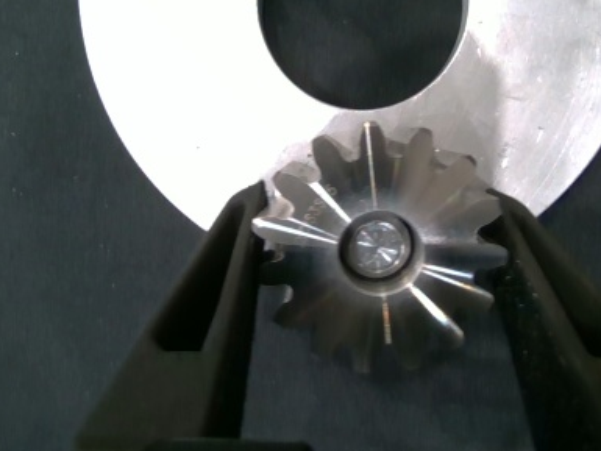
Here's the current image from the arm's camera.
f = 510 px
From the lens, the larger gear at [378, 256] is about 99 mm away.
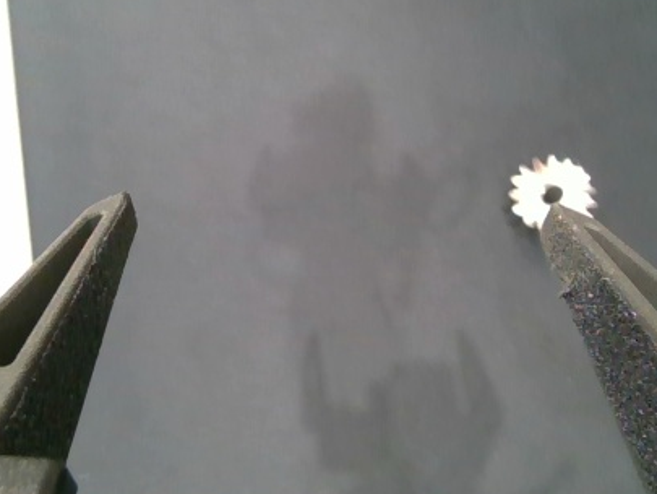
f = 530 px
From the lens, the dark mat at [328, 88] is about 420 mm away.
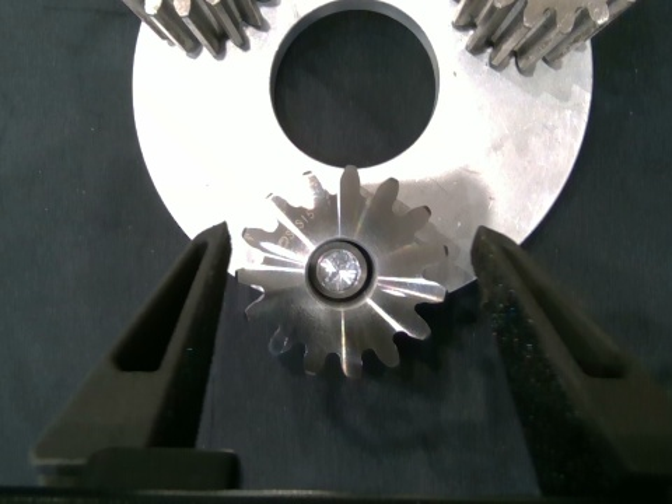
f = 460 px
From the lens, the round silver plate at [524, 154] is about 135 mm away.
